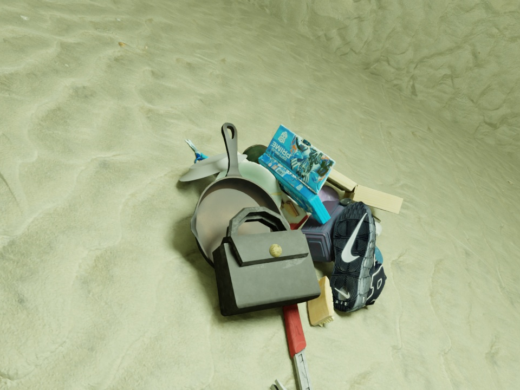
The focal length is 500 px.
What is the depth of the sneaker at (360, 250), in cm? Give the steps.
Edge pixels: (346, 206), (362, 308)
Actual size across the line of sight: about 23.8 cm
Apparent size = sqrt((362 - 346)^2 + (308 - 206)^2) = 103 px
Distance from the camera = focal length * actual size / apparent size = 500 * 23.8 / 103 = 115.5 cm
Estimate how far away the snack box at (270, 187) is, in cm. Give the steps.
Edge pixels: (243, 159), (303, 224)
Actual size across the line of sight: about 22.5 cm
Apparent size = sqrt((303 - 243)^2 + (224 - 159)^2) = 88 px
Distance from the camera = focal length * actual size / apparent size = 500 * 22.5 / 88 = 127.8 cm
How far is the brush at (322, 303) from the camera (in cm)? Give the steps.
Edge pixels: (320, 278), (324, 324)
Actual size across the line of sight: about 9.9 cm
Apparent size = sqrt((324 - 320)^2 + (324 - 278)^2) = 46 px
Distance from the camera = focal length * actual size / apparent size = 500 * 9.9 / 46 = 107.6 cm
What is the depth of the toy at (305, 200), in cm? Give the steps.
Edge pixels: (280, 182), (327, 220)
Actual size across the line of sight: about 16.7 cm
Apparent size = sqrt((327 - 280)^2 + (220 - 182)^2) = 60 px
Distance from the camera = focal length * actual size / apparent size = 500 * 16.7 / 60 = 139.2 cm
